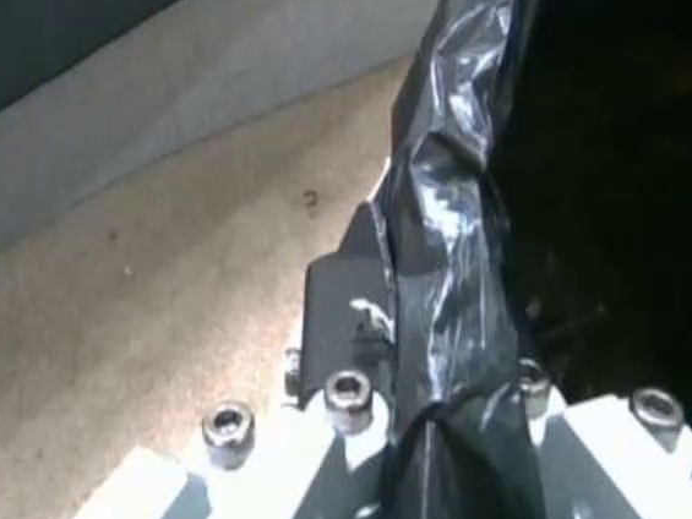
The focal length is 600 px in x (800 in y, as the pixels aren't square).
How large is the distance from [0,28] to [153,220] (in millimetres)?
218

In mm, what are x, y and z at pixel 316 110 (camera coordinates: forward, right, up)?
(639, -31, 120)

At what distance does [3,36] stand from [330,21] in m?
0.309

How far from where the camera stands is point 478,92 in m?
0.126

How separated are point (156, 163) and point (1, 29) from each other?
231 millimetres

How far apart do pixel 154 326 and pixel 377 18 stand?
0.324m

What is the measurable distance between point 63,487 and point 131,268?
16.2 cm

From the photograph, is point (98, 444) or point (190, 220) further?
point (190, 220)

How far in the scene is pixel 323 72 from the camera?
63.7cm

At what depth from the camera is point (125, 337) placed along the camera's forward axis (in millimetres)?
524

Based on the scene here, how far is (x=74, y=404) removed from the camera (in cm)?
49.6

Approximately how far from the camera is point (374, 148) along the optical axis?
1.990ft

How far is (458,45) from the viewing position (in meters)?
0.130

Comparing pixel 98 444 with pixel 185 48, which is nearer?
pixel 98 444

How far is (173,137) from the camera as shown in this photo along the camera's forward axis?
1.988 ft

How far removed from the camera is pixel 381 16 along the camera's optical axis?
2.045 feet

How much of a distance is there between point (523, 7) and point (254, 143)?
51.2 centimetres

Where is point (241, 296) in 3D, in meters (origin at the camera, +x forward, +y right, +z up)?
(0.532, -0.092, -0.025)

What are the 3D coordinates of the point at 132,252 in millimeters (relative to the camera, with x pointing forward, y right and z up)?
(569, -205, 5)

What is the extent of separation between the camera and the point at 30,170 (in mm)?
546
